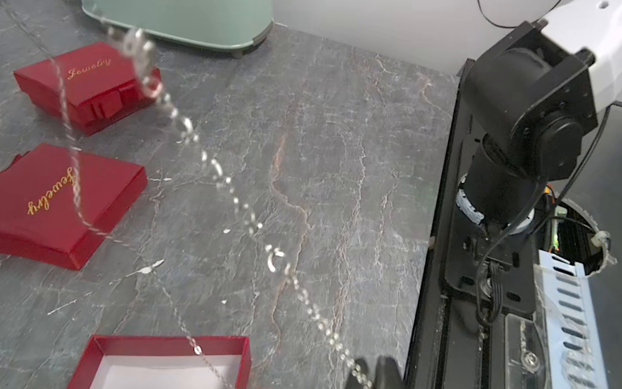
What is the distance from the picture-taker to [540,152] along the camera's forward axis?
0.755 feet

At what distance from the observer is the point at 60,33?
20.33 inches

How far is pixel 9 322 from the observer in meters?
0.272

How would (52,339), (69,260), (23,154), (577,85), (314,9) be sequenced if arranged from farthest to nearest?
(314,9) → (23,154) → (69,260) → (52,339) → (577,85)

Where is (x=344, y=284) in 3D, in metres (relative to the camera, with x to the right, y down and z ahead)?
(0.027, 0.062, 0.292)

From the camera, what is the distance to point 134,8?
0.483m

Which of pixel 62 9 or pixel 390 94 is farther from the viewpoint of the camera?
pixel 62 9

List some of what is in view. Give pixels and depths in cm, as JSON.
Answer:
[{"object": "open red box", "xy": [169, 345], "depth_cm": 25.3}]

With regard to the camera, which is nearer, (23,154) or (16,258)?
(16,258)

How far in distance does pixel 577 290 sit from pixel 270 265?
0.799 feet

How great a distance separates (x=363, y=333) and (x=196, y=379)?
0.341ft

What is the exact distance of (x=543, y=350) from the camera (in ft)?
0.834

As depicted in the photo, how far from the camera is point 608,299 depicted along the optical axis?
0.282 m

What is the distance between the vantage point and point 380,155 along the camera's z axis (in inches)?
15.42

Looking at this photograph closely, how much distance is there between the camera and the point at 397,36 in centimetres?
57.4

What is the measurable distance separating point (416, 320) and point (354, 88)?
0.957 feet

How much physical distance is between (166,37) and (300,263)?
34.8cm

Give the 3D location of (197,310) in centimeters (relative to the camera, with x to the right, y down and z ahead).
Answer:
(-7.2, 7.0, 27.8)
